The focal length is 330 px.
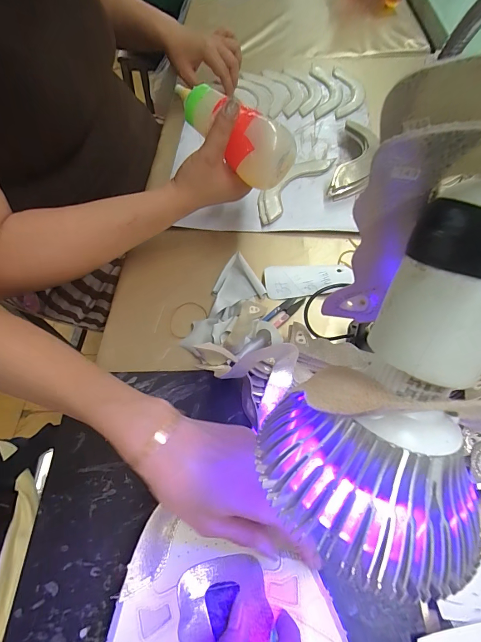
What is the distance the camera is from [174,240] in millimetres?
453

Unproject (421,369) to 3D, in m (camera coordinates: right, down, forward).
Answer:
(0.057, 0.015, 0.103)

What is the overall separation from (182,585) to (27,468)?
210mm

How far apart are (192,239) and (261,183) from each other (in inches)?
5.16

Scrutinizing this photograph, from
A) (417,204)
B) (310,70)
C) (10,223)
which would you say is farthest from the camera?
(310,70)

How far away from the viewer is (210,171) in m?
0.361

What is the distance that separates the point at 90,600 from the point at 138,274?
324 millimetres

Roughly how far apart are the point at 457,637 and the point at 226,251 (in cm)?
41.4

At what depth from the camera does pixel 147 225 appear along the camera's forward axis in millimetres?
384

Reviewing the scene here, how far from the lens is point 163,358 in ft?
1.204

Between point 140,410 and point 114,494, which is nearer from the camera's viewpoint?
point 140,410

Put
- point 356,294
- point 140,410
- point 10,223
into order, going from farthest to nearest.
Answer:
point 10,223
point 140,410
point 356,294

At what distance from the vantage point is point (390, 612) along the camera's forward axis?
24.2cm

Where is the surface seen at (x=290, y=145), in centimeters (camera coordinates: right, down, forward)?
(5.2, -18.3, 34.3)

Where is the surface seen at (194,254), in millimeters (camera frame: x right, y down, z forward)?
(-61, -90, 440)

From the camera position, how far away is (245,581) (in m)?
0.249

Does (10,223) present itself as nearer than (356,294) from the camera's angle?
No

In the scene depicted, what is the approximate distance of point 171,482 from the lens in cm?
21.2

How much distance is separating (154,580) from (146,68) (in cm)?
145.7

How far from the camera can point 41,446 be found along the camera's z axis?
371mm

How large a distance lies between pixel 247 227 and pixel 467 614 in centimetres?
43.8

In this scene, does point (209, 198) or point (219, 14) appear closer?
point (209, 198)

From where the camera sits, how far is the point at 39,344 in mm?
275
